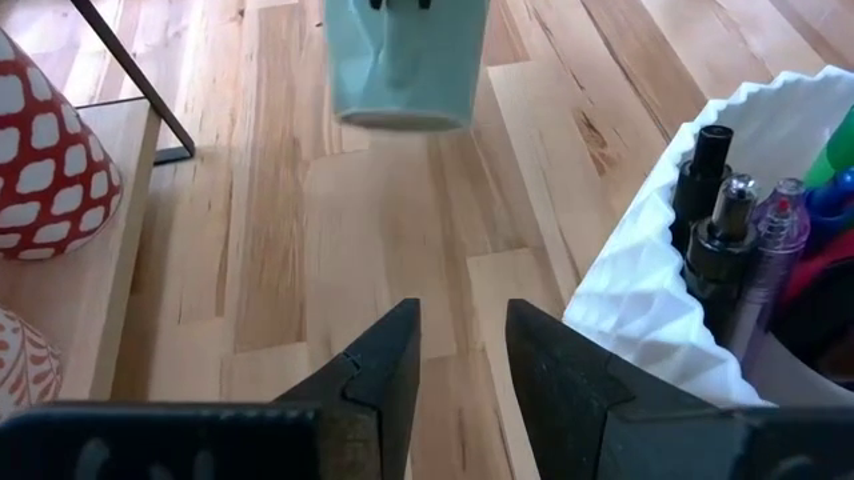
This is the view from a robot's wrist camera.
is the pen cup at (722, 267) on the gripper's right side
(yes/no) Yes.
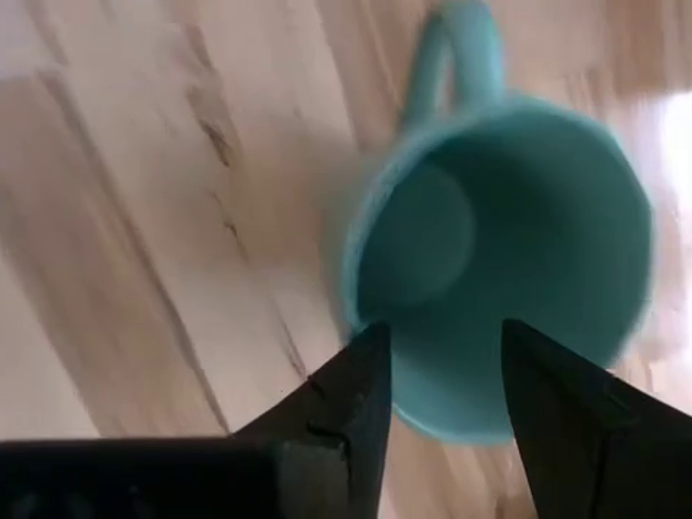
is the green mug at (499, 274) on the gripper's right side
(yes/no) Yes.
